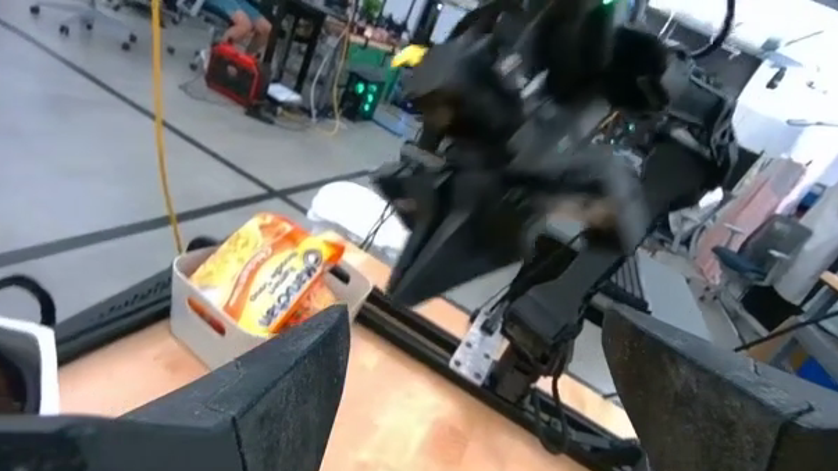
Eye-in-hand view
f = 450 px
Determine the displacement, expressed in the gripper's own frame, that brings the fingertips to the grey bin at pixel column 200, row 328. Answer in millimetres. 239 mm left, 158 mm down, 281 mm forward
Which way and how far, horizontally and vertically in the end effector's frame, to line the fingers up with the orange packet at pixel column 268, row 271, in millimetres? 182 mm left, 114 mm down
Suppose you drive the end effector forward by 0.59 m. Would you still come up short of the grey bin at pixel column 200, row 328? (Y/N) N
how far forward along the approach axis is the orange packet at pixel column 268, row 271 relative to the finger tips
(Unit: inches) 12.6 in
